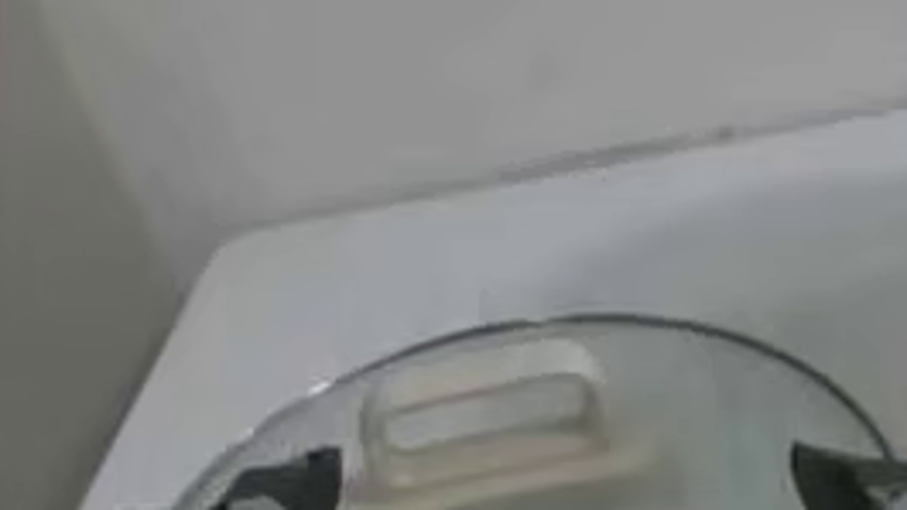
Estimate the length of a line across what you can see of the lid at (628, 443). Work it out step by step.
Physical size ≈ 27.1 cm
Opposite edges: (241, 443), (884, 443)
Size in the image = 884 − 241 = 643 px
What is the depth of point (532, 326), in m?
0.544
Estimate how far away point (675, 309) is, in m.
0.537
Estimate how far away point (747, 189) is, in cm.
64.5
